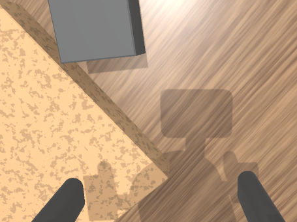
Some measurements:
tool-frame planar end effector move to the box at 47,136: Left by 8.2 centimetres, then up by 1.4 centimetres
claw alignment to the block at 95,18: Left by 3.8 centimetres, then up by 9.1 centimetres
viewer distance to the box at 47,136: 18.0 centimetres
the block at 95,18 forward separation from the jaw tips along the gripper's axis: 3.0 centimetres
